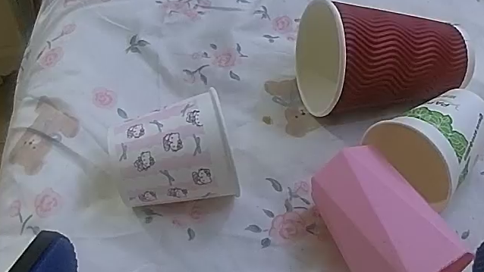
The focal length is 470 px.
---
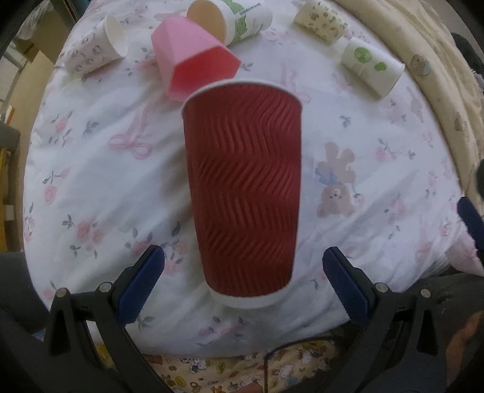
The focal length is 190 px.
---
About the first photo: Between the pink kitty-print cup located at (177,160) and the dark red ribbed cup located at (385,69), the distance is 15.6 cm.
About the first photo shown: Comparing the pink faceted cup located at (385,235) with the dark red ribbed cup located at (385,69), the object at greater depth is the dark red ribbed cup.
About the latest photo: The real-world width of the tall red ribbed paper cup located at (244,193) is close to 6.8 cm.
